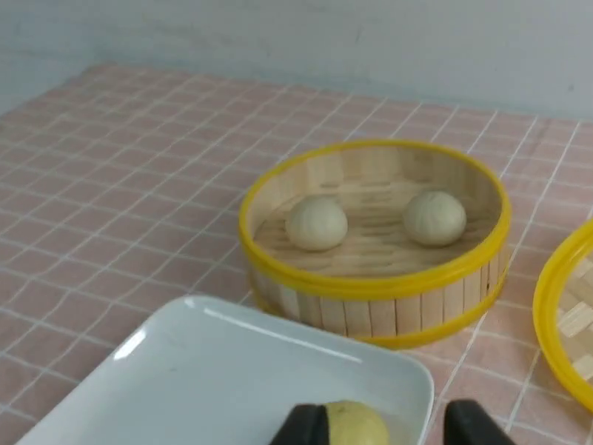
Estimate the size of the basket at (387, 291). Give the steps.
Real span ≈ 20.1 cm
Edge pixels: (241, 244), (504, 244)
Apparent span = 504 - 241 = 263 px
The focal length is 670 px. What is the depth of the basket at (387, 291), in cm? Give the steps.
Distance from the camera = focal length × real span / apparent span = 670 × 20.1 / 263 = 51.2 cm
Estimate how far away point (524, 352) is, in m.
0.49
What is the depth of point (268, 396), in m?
0.47
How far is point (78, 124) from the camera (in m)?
0.88
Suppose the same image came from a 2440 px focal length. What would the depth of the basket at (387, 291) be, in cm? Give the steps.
Distance from the camera = focal length × real span / apparent span = 2440 × 20.1 / 263 = 186.5 cm
